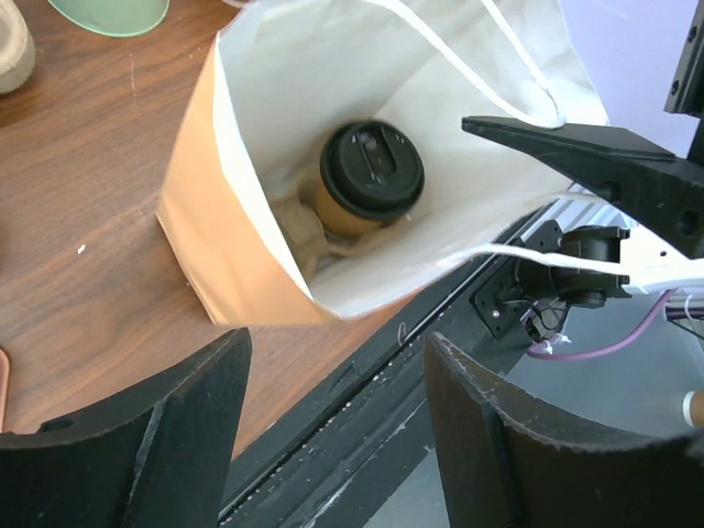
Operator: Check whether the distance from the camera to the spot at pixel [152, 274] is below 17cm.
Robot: No
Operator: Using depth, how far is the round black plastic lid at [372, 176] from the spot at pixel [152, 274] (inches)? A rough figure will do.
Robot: 8in
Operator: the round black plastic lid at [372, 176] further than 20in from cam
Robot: No
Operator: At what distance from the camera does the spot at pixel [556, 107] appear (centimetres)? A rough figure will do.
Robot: 24cm
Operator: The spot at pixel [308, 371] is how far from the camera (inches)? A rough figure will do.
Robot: 17in
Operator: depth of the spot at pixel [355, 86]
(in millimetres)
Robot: 309mm
